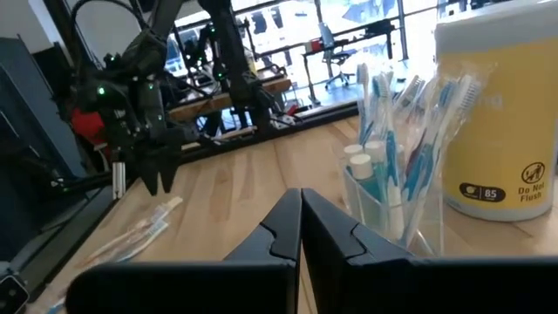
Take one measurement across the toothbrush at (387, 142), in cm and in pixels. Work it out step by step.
Physical size ≈ 17.6 cm
Edges: (380, 75), (398, 238)
Size in pixels = √((398 − 380)² + (238 − 75)²) = 164 px
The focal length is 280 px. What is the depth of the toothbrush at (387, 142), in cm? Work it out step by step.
Depth = focal length × physical size / size in pixels = 280 × 17.6 / 164 = 30.0 cm
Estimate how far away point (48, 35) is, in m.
3.137
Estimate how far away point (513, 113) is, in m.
0.252
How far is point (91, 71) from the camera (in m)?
0.439
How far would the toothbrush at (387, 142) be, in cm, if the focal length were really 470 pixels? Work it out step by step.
Depth = focal length × physical size / size in pixels = 470 × 17.6 / 164 = 50.4 cm
